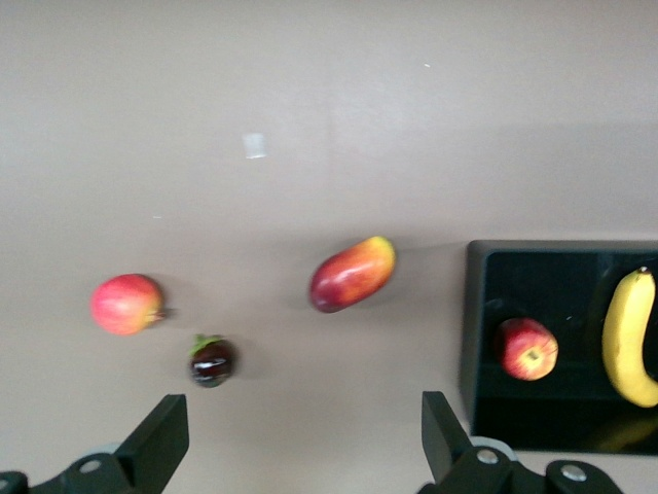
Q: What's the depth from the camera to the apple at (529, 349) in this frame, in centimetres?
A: 47 cm.
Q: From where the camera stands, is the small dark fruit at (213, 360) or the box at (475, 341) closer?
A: The box.
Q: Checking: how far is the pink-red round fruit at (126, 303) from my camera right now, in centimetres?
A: 49 cm.
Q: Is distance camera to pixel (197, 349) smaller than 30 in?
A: Yes.
